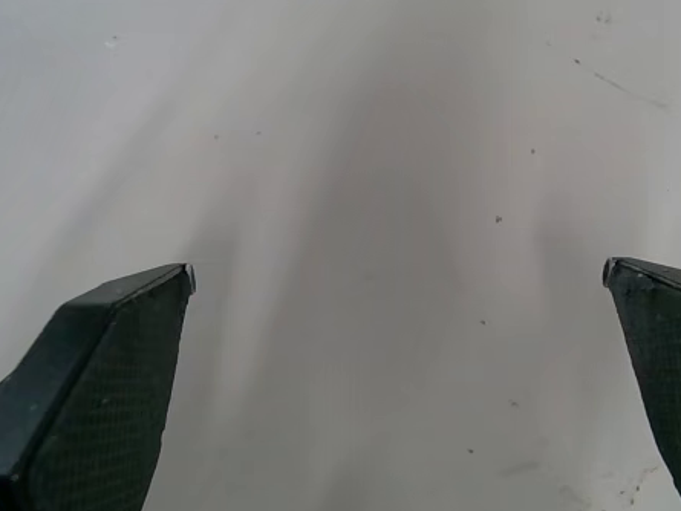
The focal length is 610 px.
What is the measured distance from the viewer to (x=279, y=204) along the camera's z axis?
140mm

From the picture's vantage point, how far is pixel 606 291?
0.430 ft

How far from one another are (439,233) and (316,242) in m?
0.028

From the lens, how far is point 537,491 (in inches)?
4.32

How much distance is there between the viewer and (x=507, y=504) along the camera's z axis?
0.357ft

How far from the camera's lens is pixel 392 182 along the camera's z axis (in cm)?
14.5

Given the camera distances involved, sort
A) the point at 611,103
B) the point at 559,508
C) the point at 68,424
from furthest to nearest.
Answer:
1. the point at 611,103
2. the point at 559,508
3. the point at 68,424

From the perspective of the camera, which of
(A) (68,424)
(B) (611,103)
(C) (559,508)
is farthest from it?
(B) (611,103)

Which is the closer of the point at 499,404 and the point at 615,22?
the point at 499,404

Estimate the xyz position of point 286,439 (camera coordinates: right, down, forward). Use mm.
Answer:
(-10, 34, 112)

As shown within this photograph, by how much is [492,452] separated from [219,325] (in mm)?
59

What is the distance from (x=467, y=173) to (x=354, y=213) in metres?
0.031

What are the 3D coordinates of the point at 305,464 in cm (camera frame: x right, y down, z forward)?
(-0.6, 3.8, 11.0)

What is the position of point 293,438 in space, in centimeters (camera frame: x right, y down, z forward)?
(-0.9, 3.4, 11.3)

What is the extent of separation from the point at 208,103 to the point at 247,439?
0.085 m

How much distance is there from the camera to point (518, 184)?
147mm

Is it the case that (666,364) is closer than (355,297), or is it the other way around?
(666,364)

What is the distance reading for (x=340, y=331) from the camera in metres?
0.125

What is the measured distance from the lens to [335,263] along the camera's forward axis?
133 mm

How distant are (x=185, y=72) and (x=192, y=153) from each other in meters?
0.026

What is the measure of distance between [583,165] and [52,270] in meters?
0.127

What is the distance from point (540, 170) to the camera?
0.491 feet

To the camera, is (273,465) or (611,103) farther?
(611,103)
